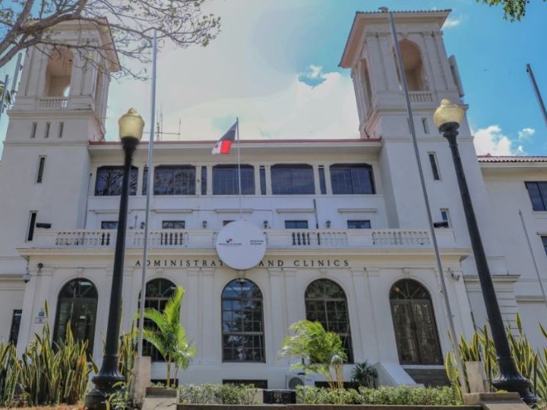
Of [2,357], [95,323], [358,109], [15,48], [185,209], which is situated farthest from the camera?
[358,109]

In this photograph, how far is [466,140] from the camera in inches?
1006

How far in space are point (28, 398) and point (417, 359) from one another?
47.4 feet

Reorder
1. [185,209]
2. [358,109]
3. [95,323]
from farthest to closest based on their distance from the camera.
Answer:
[358,109], [185,209], [95,323]

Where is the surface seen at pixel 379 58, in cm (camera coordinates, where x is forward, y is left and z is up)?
(2775, -682, 945)

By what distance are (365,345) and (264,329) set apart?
419cm

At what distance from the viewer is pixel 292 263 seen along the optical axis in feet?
62.7

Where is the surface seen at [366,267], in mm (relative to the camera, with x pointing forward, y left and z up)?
(19100, -4121, -2777)

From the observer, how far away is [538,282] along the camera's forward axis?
2401 cm

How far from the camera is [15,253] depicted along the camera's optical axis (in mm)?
21853

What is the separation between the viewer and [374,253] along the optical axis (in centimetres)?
1913

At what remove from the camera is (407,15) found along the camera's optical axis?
28.6 metres

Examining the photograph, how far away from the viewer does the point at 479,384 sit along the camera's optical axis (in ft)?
27.4

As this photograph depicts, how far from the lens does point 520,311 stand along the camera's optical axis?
2335 centimetres

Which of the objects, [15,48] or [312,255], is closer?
[15,48]

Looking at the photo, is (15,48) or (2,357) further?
(15,48)

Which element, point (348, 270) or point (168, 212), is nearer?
point (348, 270)

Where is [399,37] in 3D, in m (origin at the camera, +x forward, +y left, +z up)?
(28.53, -8.31, 11.07)

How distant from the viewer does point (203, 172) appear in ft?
81.8

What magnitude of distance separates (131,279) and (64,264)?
2.94 m

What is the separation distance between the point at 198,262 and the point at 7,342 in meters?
9.99

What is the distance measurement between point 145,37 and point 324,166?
47.0ft

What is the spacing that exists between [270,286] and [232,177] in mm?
8406
